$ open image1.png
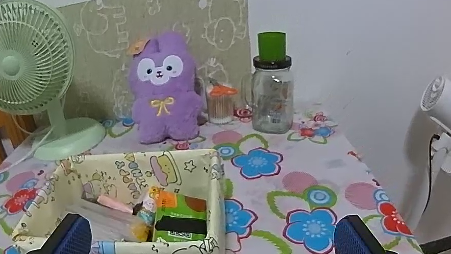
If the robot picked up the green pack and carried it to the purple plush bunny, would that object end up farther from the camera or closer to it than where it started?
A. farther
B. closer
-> A
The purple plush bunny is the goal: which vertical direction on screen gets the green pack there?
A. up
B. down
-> A
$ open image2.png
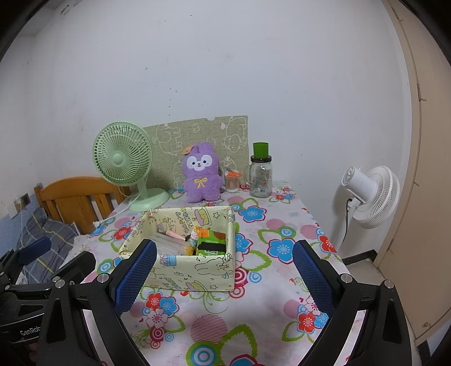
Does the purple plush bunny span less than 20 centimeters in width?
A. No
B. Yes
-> B
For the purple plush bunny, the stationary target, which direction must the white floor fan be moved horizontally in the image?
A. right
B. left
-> B
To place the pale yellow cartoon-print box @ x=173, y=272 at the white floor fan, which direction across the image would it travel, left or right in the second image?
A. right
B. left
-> A
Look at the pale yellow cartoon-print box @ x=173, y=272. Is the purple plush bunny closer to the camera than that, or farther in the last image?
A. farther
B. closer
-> A
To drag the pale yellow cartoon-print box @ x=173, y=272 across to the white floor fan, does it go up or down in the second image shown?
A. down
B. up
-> B
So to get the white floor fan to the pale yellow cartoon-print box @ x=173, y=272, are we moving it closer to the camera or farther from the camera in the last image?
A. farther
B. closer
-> B
